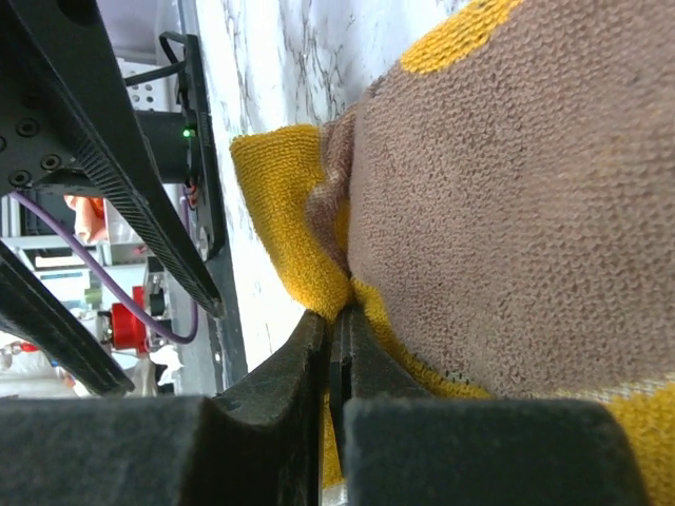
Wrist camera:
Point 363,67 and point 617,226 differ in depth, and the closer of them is point 617,226.
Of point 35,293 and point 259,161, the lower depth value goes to point 35,293.
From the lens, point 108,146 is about 0.110 meters away.
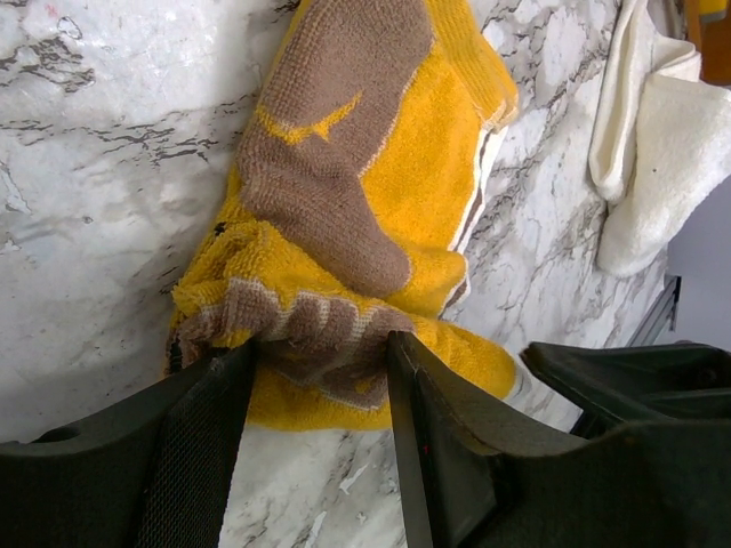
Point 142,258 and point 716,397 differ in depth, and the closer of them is point 142,258.
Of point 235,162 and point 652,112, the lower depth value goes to point 235,162.
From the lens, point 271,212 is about 0.136 meters away.
